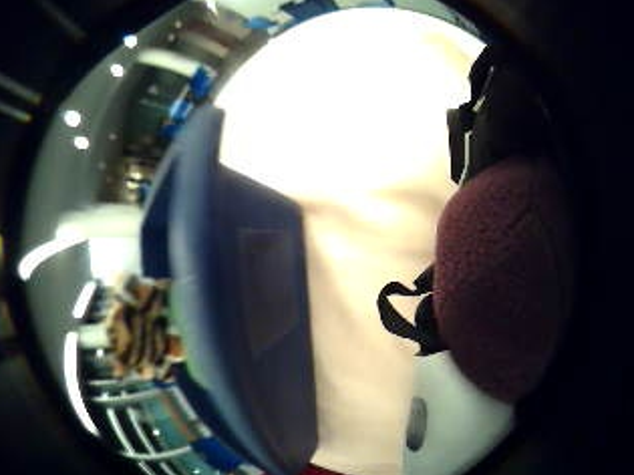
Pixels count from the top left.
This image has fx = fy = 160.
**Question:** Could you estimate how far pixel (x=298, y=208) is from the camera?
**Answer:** approx. 5.8 inches

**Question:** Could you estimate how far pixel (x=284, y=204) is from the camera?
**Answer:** approx. 4.8 inches

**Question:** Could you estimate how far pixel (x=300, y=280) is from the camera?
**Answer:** approx. 5.4 inches

